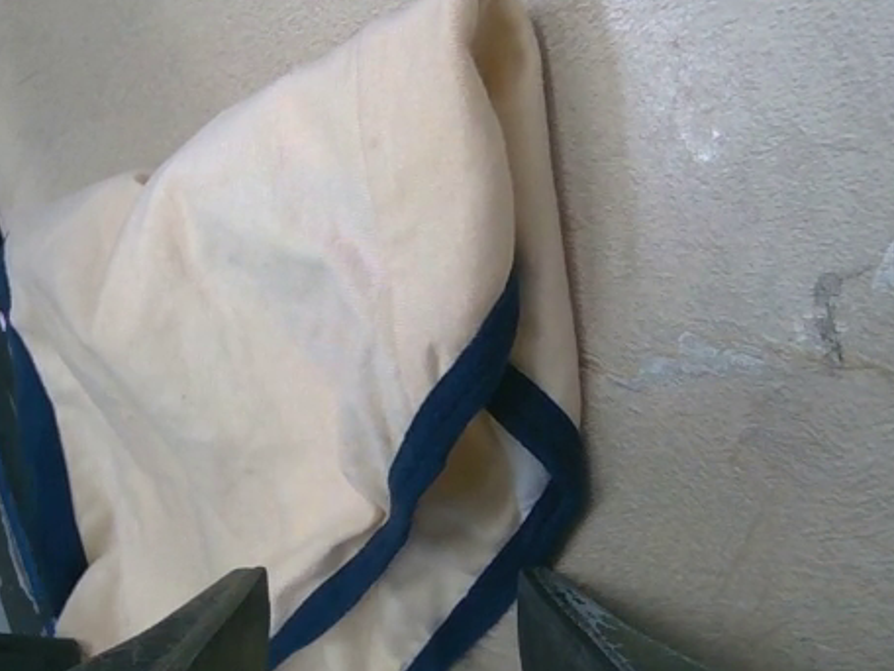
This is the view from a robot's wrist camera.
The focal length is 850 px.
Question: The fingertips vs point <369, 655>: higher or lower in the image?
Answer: In the image, the fingertips appear higher than point <369, 655>.

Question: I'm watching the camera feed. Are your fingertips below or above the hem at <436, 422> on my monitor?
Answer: The fingertips appear below the hem at <436, 422> in the shot.

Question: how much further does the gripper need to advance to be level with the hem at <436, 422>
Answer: The hem at <436, 422> is 11 millimeters ahead.

